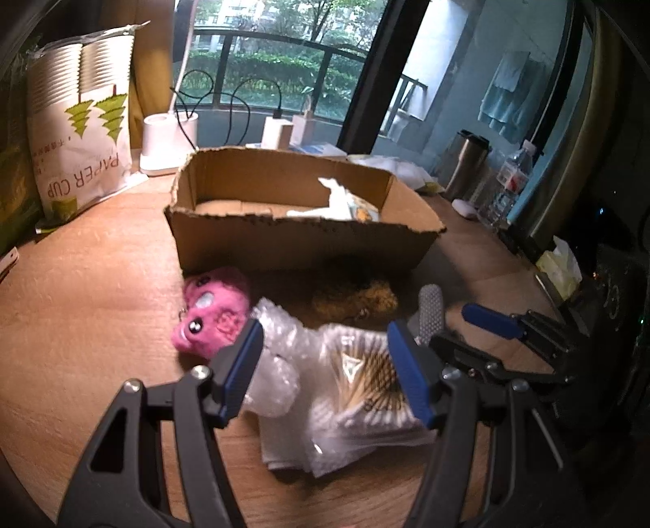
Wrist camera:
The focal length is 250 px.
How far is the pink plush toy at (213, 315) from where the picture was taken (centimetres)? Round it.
14 centimetres or so.
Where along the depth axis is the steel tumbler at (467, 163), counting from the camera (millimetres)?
446 millimetres.
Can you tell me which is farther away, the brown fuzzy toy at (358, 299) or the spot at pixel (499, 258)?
The spot at pixel (499, 258), it's more distant.
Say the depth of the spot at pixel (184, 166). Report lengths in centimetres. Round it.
About 19 centimetres from the camera.
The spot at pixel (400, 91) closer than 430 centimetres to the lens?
yes
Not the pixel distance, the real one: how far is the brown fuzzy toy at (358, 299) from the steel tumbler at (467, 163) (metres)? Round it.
Just about 0.45 metres.
